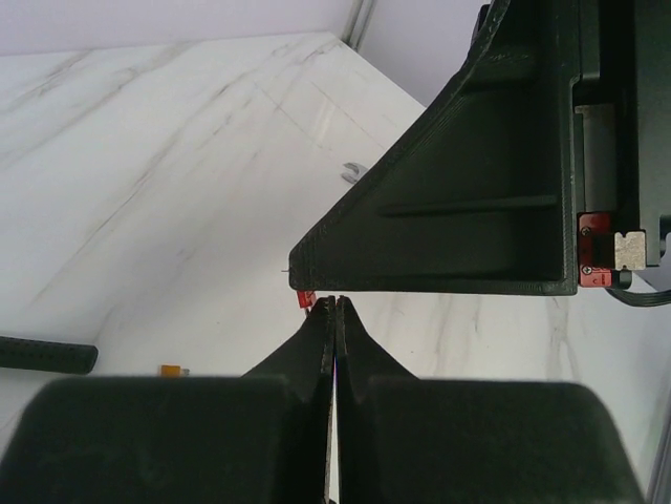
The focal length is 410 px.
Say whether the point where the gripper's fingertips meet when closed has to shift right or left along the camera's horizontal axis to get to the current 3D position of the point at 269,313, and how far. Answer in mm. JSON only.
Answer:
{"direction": "left", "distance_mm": 47}

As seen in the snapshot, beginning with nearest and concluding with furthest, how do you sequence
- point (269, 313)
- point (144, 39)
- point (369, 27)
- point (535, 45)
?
point (535, 45), point (269, 313), point (144, 39), point (369, 27)

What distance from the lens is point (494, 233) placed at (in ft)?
0.379

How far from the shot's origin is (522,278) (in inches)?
4.42

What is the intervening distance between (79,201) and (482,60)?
0.348 metres

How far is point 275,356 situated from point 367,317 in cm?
27.8

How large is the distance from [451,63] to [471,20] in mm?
67

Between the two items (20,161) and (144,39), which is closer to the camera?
(20,161)

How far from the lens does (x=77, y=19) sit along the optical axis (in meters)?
0.449

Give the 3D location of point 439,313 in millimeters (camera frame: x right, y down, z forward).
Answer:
(100, 57, 395)

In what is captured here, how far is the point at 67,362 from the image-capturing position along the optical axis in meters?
0.252

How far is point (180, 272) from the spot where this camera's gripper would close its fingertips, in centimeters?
21.9

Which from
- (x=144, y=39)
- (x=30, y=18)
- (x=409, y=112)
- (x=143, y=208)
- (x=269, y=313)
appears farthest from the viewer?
(x=409, y=112)

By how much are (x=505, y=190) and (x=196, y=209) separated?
1.049 feet

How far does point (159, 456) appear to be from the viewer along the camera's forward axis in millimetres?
30

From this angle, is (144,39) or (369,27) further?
(369,27)

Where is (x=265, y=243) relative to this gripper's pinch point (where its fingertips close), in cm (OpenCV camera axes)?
(-5.9, -2.8, 23.2)

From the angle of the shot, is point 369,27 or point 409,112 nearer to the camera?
point 409,112

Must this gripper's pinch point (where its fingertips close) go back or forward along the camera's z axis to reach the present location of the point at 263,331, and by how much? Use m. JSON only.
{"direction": "forward", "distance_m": 0.175}

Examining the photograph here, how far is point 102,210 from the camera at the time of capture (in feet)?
1.135

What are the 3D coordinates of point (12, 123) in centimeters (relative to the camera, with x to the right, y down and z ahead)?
(-29.6, -11.9, 37.1)

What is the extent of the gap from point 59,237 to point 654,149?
0.366 m

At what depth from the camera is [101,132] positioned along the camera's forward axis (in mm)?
401

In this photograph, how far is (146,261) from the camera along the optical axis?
0.329m

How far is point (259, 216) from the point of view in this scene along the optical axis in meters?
0.400

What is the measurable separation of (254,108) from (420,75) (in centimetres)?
35.2

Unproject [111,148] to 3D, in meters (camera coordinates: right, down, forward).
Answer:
(-0.216, -0.101, 0.393)
